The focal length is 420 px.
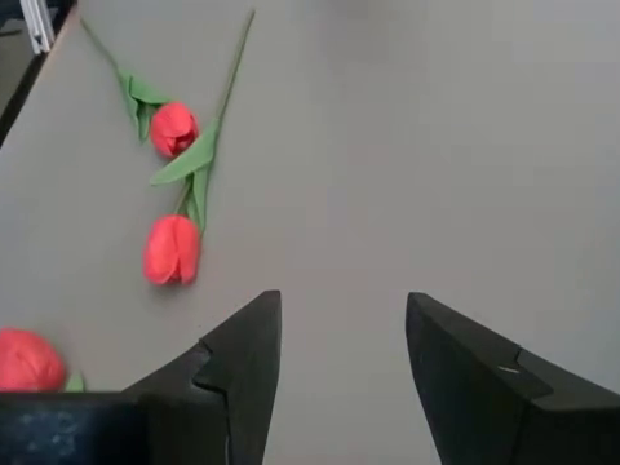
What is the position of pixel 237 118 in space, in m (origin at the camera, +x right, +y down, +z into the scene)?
(-0.061, -0.095, 0.346)

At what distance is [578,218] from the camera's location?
0.802 feet

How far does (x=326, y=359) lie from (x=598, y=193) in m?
0.193

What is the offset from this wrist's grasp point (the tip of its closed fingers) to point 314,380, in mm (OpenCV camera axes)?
(-8, 58, 107)

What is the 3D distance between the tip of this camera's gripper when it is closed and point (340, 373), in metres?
0.120

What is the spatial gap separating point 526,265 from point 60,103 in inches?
16.79

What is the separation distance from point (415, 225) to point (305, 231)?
69mm

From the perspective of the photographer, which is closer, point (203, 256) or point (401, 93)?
point (203, 256)

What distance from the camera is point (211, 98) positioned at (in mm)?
366

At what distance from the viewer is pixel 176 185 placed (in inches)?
12.32

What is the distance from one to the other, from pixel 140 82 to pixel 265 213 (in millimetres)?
198

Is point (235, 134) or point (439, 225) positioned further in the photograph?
point (235, 134)

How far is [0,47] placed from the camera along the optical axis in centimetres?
217.1

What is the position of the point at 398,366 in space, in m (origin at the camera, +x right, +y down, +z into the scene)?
(0.045, 0.069, 0.213)

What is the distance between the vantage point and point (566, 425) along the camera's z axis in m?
0.051

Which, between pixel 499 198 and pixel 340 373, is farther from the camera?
pixel 499 198

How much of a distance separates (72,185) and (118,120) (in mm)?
76

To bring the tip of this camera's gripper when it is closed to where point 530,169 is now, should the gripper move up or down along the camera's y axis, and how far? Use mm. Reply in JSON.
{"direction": "up", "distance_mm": 60}

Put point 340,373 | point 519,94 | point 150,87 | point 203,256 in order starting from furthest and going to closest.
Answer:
point 150,87 → point 519,94 → point 203,256 → point 340,373

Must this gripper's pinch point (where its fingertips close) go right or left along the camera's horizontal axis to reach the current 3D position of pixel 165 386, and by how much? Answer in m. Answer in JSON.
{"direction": "left", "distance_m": 0.030}

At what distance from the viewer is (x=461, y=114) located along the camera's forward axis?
0.307 metres

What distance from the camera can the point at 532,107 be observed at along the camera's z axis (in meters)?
0.299

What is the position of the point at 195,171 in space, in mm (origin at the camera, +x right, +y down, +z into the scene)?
(-82, -44, 297)

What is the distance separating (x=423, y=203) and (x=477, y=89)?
11.8 cm

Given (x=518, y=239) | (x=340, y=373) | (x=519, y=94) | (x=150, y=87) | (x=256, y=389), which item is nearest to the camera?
(x=256, y=389)

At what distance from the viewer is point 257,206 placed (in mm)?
289

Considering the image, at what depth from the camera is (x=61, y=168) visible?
0.346 metres
